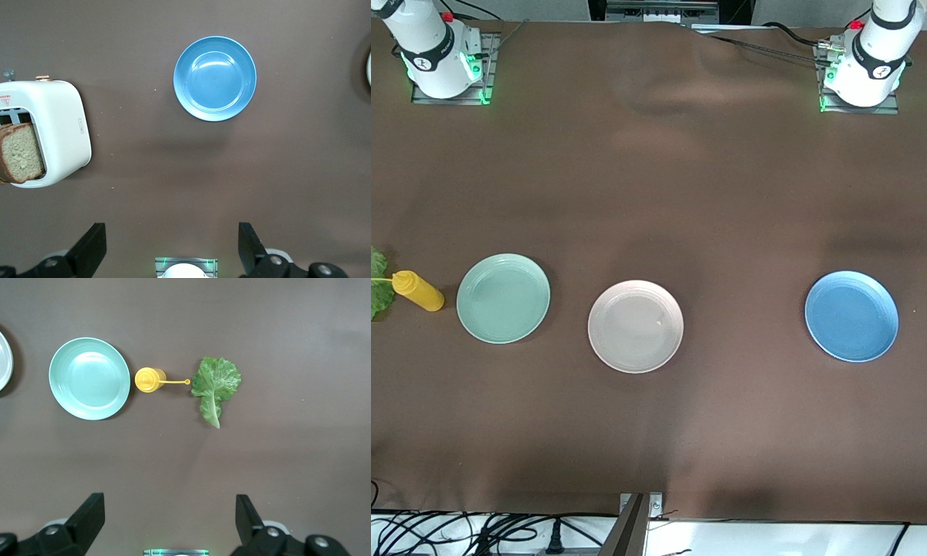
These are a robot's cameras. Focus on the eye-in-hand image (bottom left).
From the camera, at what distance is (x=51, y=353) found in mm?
555

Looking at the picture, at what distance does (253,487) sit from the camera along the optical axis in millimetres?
627

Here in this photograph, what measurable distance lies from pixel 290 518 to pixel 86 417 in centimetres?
63.2

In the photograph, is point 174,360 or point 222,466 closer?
point 174,360

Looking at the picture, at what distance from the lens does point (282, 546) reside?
0.313 feet

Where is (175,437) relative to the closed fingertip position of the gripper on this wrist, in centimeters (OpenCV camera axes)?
(-2.0, -0.9, 43.4)

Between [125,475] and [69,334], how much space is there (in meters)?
0.391

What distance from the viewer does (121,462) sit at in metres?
0.614

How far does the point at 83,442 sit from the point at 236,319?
1.655ft

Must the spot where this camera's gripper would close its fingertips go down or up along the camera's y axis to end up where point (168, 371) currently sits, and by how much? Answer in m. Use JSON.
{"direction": "up", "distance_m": 0.175}

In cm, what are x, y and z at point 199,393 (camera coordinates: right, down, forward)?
(3.0, -6.2, 55.7)

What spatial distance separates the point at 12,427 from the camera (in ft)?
1.951

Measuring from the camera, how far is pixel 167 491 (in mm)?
631

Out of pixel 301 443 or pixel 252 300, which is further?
pixel 301 443

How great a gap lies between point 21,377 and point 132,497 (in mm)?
431

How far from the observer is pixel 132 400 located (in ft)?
1.897

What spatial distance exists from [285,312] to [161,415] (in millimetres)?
394

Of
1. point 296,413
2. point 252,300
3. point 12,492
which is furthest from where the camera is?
point 12,492

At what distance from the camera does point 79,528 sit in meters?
0.116

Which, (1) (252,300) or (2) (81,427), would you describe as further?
(2) (81,427)

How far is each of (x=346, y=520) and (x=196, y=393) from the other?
57.7 centimetres

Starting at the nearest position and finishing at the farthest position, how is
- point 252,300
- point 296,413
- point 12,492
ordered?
point 252,300 < point 296,413 < point 12,492

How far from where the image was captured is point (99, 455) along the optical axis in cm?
61.0

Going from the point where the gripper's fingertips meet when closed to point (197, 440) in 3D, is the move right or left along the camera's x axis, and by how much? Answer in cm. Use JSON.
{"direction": "right", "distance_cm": 3.8}

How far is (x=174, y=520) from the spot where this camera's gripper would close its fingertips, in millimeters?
541

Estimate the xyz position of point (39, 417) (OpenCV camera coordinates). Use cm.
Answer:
(-39.1, -0.4, 58.8)

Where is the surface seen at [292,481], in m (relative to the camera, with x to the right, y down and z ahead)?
(0.296, 0.178, 0.623)
